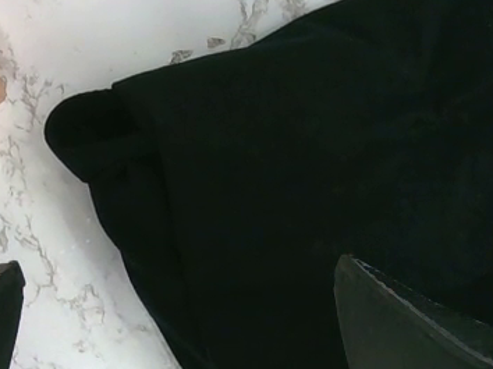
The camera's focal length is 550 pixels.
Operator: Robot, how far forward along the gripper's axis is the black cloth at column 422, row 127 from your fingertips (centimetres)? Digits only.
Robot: 10.3
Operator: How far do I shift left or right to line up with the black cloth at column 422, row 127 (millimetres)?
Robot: 110 right
